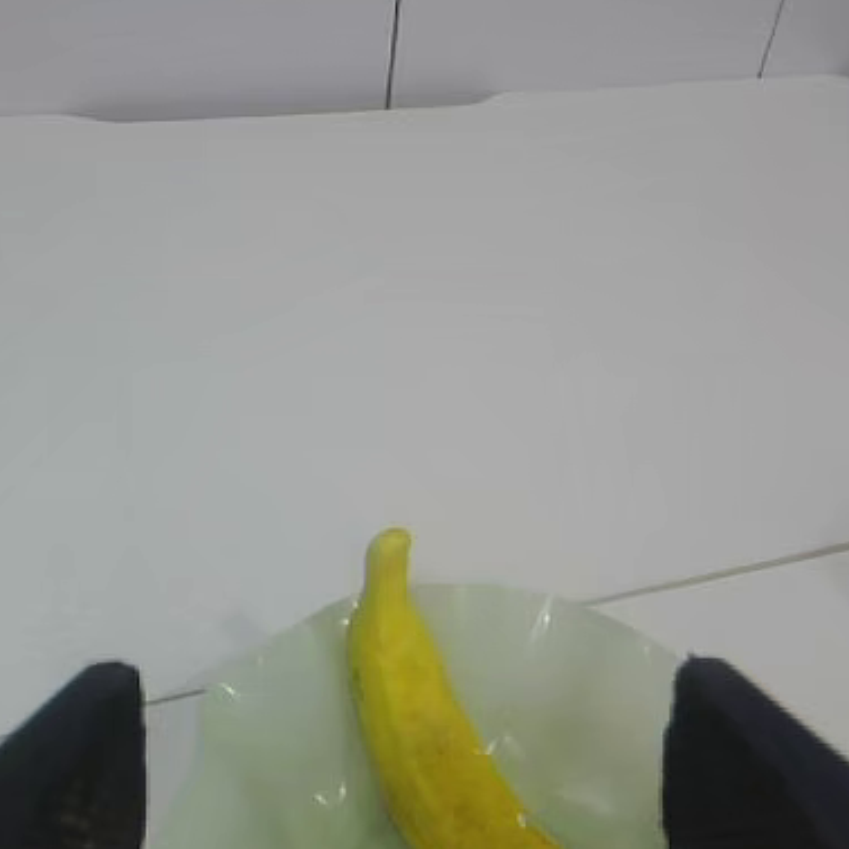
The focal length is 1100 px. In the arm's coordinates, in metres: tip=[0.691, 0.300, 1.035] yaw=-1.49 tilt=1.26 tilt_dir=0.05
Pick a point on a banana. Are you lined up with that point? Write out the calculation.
Banana: pixel (486, 823)
Spot straight below the gripper: below the picture
Offset right in the picture ≈ 0.056 m
Offset up in the picture ≈ 0.144 m
Picture right, in the arm's axes = (cos(yaw), sin(yaw)) = (cos(-1.49), sin(-1.49)) = (0.081, -0.997)
Picture up, in the arm's axes = (-sin(yaw), cos(yaw)) = (0.997, 0.081)
Move = offset right * picture right + offset up * picture up = 0.056 * (0.081, -0.997) + 0.144 * (0.997, 0.081) = (0.148, -0.044) m
Goal = tip + move = (0.691, 0.300) + (0.148, -0.044) = (0.839, 0.256) m
Length of the move = sqrt(0.148^2 + (-0.044)^2) = 0.154 m
Lined up (within 0.02 m)? 0.154 >= 0.02, so no
